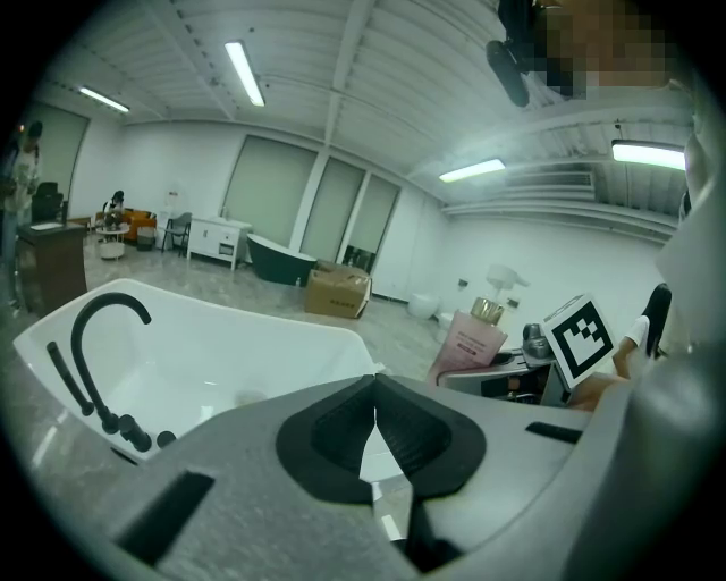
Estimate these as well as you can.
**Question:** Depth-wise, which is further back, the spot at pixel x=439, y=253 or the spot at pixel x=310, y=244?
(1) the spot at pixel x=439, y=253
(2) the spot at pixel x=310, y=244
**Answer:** (1) the spot at pixel x=439, y=253

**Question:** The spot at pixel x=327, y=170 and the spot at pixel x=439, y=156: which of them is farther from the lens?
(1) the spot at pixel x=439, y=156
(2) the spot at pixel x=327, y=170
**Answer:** (2) the spot at pixel x=327, y=170

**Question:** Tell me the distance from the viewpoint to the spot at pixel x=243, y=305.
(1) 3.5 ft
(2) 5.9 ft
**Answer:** (2) 5.9 ft

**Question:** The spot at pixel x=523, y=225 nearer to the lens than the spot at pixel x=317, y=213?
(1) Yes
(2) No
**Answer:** (1) Yes

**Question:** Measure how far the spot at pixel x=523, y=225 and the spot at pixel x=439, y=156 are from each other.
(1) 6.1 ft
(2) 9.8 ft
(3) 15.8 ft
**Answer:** (1) 6.1 ft

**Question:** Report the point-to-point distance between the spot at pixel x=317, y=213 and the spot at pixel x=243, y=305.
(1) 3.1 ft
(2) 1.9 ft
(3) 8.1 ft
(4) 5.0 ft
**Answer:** (3) 8.1 ft

